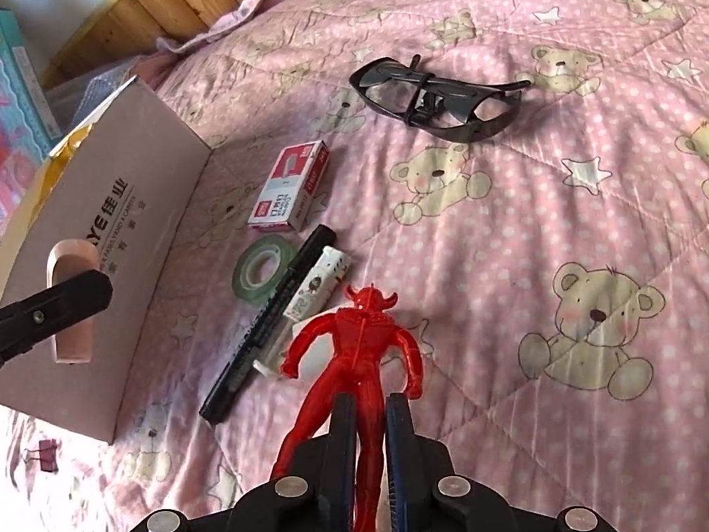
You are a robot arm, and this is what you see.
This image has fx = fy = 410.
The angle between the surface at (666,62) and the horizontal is 0°.
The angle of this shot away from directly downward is 43°.
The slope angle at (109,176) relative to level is 88°.
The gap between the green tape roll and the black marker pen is 1.1 centimeters.
